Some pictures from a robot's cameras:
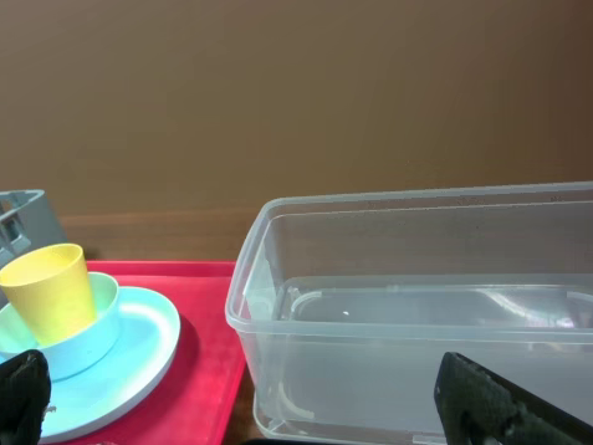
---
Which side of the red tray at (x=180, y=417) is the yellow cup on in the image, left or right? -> Left
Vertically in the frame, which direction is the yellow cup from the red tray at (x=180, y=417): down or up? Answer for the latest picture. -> Up
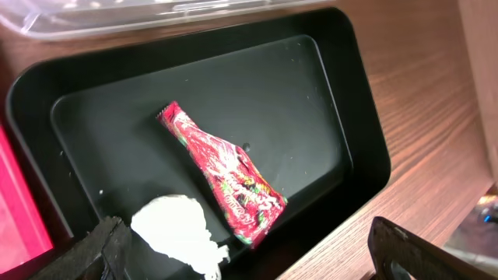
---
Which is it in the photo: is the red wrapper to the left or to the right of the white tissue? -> Right
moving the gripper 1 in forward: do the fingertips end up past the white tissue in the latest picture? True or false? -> False
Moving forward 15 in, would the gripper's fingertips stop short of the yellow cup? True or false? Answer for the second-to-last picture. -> False
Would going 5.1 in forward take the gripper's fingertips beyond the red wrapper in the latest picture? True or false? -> True
